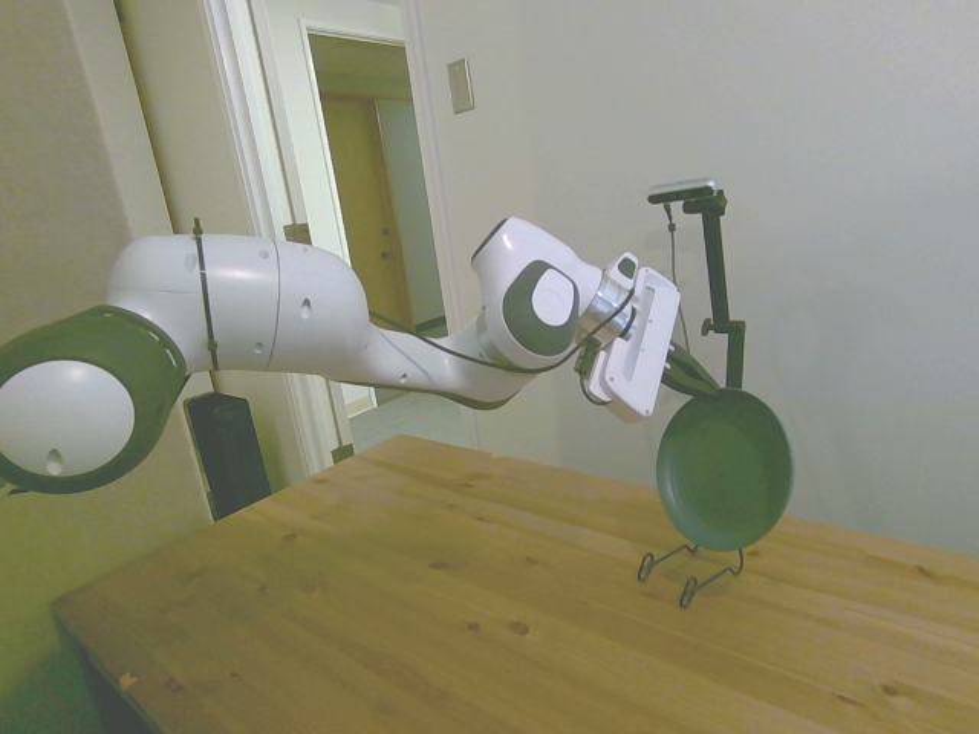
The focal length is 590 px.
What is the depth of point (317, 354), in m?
0.487
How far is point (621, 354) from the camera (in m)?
0.676
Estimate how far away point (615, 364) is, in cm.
66.5
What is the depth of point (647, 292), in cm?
73.3
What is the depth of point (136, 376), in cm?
37.1
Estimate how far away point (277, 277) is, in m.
0.479
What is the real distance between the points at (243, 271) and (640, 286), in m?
0.453
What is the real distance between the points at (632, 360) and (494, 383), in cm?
16.7
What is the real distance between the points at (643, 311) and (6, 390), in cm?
60.2
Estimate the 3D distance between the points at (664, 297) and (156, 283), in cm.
55.5
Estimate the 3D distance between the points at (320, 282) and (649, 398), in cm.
38.6
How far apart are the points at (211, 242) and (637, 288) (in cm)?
46.4
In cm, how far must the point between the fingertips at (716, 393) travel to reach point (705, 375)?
3.3
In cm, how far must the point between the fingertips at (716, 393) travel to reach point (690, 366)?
5.6
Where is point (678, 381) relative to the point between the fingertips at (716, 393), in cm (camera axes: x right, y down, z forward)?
-5.6, -1.6, -2.4
